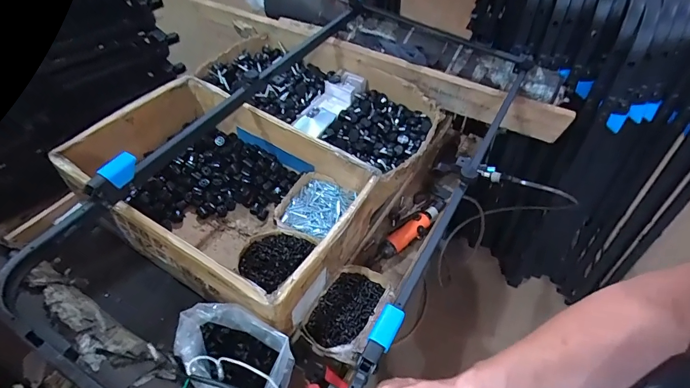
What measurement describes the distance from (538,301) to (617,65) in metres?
0.99

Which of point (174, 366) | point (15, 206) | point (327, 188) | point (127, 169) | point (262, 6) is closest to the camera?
point (174, 366)

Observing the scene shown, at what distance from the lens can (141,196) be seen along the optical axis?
0.81 metres

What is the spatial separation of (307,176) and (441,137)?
0.58m

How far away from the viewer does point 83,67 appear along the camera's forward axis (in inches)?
57.91

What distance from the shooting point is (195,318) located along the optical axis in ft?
1.91

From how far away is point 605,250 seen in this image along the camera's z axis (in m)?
1.28

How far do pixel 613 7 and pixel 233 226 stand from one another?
941 millimetres

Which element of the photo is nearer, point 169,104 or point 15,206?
point 169,104

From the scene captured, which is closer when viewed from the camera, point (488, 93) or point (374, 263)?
point (374, 263)

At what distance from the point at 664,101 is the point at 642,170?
18.3cm

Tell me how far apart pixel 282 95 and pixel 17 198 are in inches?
45.87

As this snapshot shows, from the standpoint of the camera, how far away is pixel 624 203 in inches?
44.47

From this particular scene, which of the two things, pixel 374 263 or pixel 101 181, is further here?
pixel 374 263

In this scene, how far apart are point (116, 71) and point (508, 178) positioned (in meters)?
1.47

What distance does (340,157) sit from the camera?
0.81m

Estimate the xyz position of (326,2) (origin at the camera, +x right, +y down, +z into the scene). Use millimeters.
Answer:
(-58, -587, 1220)

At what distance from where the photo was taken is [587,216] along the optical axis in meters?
1.22

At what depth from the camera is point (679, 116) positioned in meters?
0.94

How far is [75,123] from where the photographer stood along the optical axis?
1.46 m

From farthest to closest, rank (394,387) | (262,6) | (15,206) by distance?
(15,206), (262,6), (394,387)

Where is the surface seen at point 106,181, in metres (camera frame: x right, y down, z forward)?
(-0.368, -0.020, 0.614)

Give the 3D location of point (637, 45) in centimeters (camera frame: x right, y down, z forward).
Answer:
(61.7, -31.2, 84.0)
